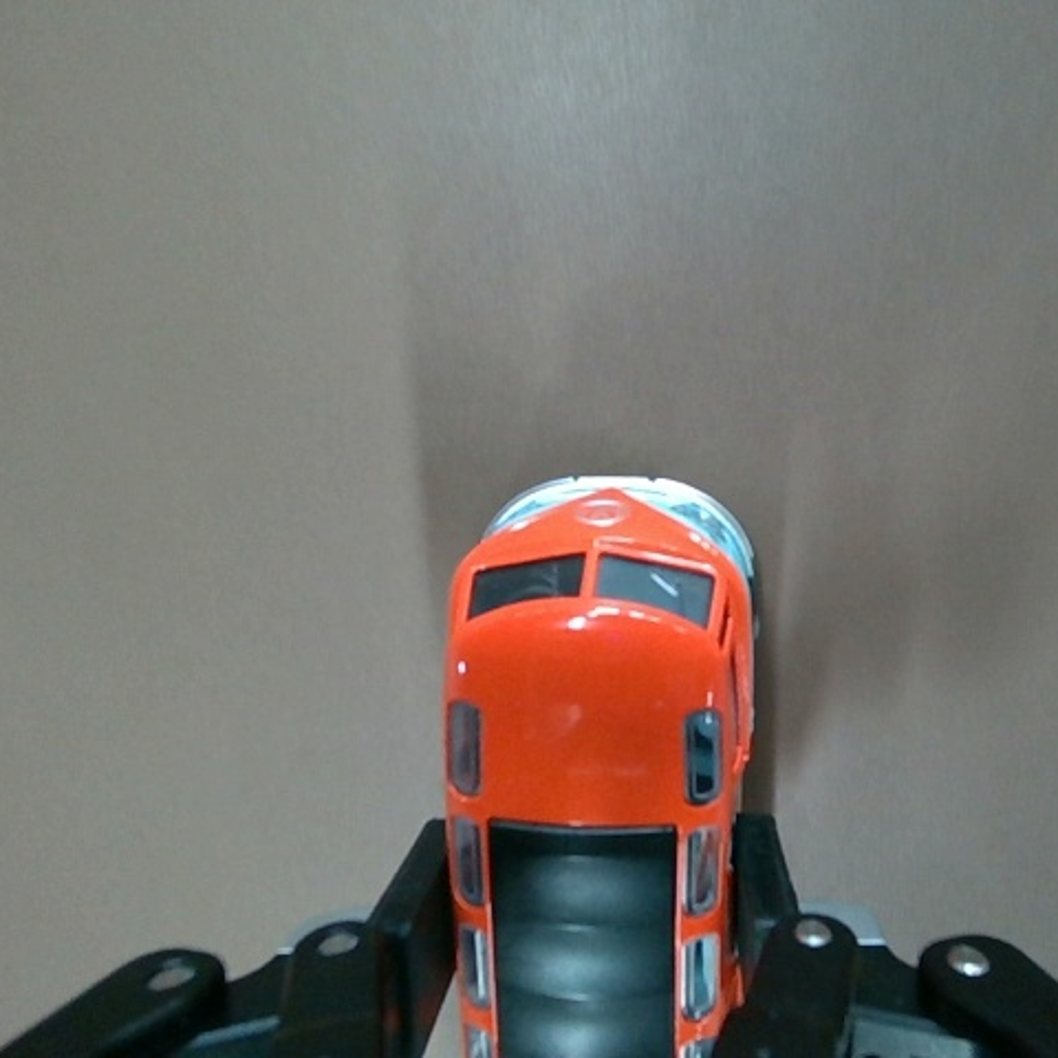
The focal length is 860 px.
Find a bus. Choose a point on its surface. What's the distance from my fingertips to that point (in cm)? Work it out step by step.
Where the fingertips would meet: pixel (601, 861), depth ≈ 16.4 cm
Bus: pixel (600, 622), depth ≈ 11.9 cm
Ahead = object depth - fingertip depth = 11.9 - 16.4 = -4.5 cm
Right of the fingertips ≈ 0.3 cm
Down from the fingertips ≈ -5.1 cm
Total distance = sqrt(ahead^2 + right^2 + down^2) = sqrt((-4.5)^2 + 0.3^2 + (-5.1)^2) = 6.8 cm
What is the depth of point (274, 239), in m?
0.159
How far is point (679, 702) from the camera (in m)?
0.120
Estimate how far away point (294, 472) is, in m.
0.168
